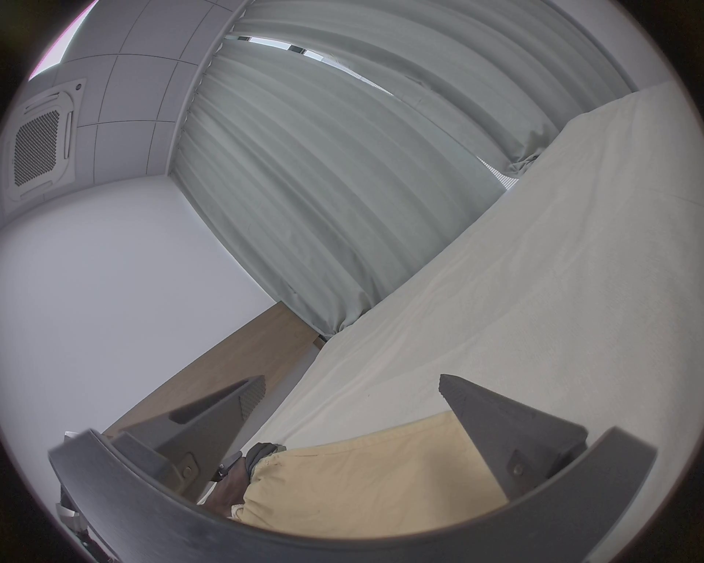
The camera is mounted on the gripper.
Operator: How far from the camera would you say point [248, 182] is? Answer in millimetres. Roughly is fine. Leave out the unit.
Robot: 1129
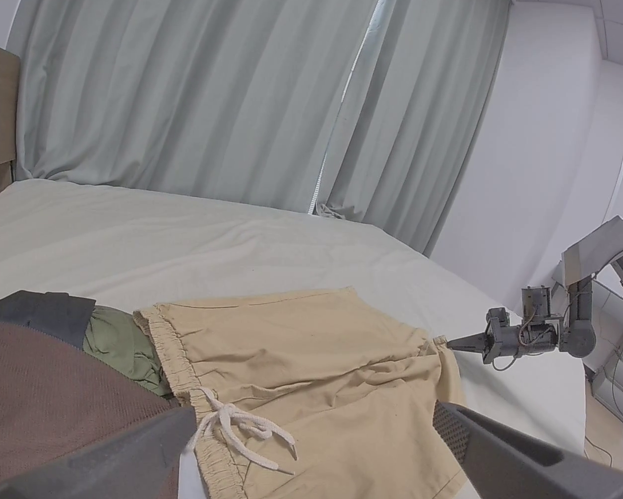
Operator: How far from the camera would you say point [492, 379] is? Answer in millimetres. Roughly is fine. Leave out the unit.
Robot: 434
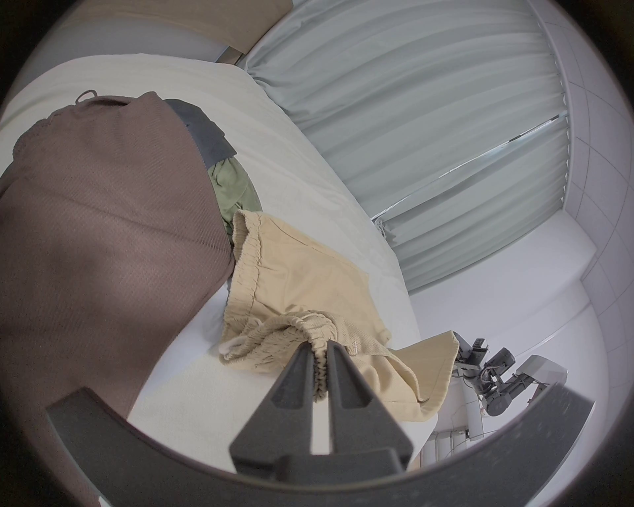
Operator: How far from the camera would you say point [469, 252] is? Answer in millimetres. Roughly is fine. Leave out the unit.
Robot: 1504
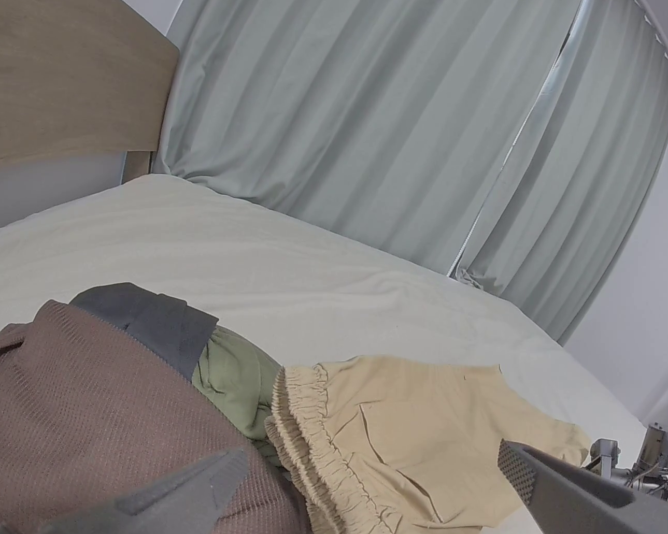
Operator: How far from the camera would you say point [429, 237] is? Answer in millimetres. Roughly is fine. Leave out the unit.
Robot: 1257
